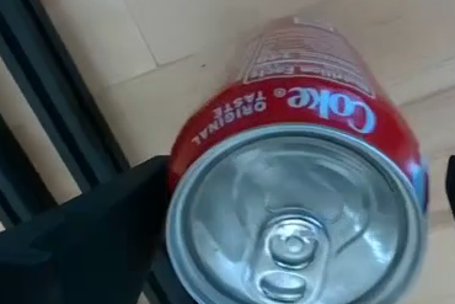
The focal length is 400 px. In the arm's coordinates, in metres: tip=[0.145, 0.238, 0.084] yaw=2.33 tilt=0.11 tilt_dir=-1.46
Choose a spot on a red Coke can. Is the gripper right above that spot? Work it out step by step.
Red Coke can: at (294, 209)
Spot straight below the gripper: (304, 172)
Gap right in the picture ≈ -0.003 m
Gap up in the picture ≈ 0.004 m
Picture right, in the arm's axes = (cos(yaw), sin(yaw)) = (cos(2.33), sin(2.33)) = (-0.688, 0.725)
Picture up, in the arm's axes = (-sin(yaw), cos(yaw)) = (-0.725, -0.688)
Move = gap right × picture right + gap up × picture up = -0.003 × (-0.688, 0.725) + 0.004 × (-0.725, -0.688) = (-0.001, -0.005) m
Target = tip + move = (0.145, 0.238) + (-0.001, -0.005) = (0.144, 0.233) m
Distance to move = √((-0.001)² + (-0.005)²) = 0.005 m
Lined up (within 0.02 m)? 0.005 < 0.02, so yes
